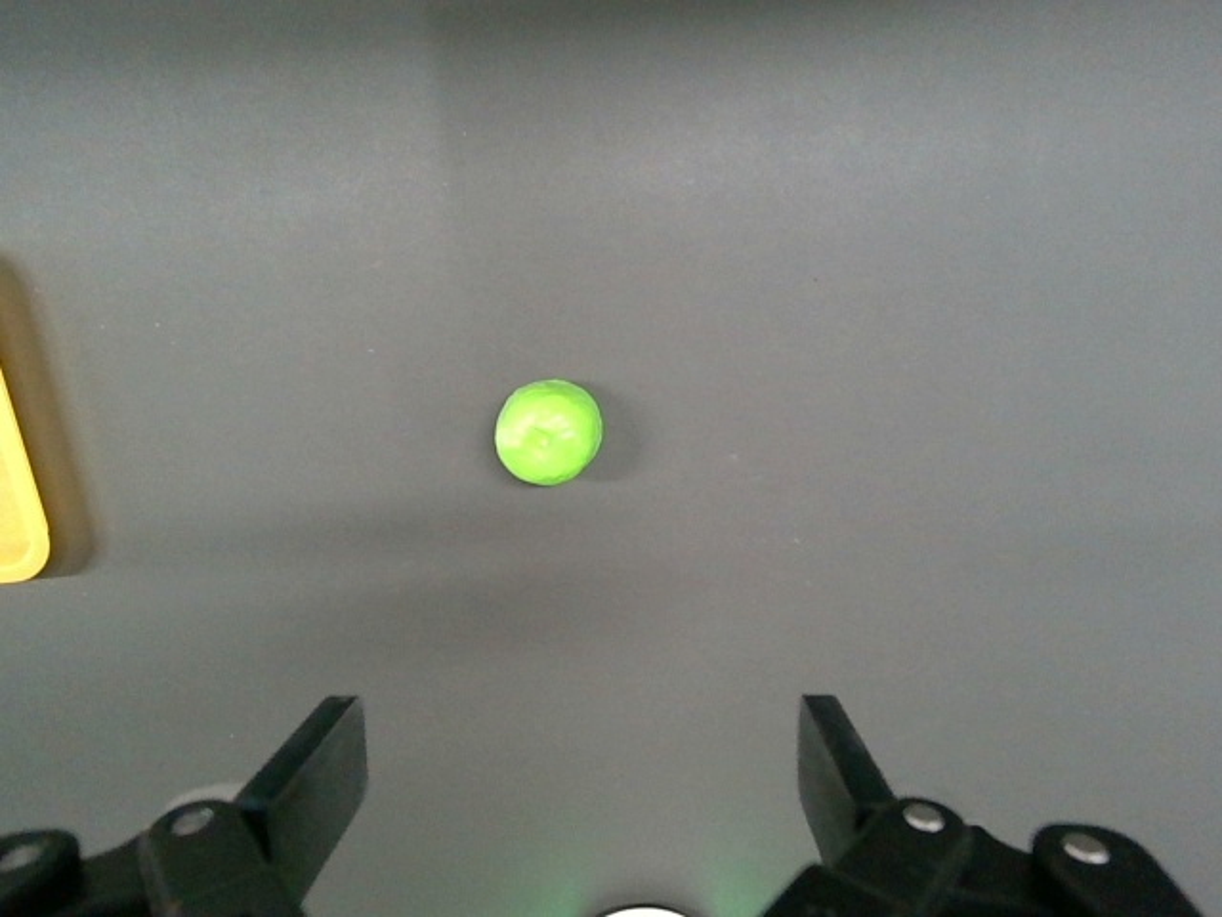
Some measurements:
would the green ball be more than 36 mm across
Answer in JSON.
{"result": true}

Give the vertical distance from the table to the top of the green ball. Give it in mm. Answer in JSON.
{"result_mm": 70}

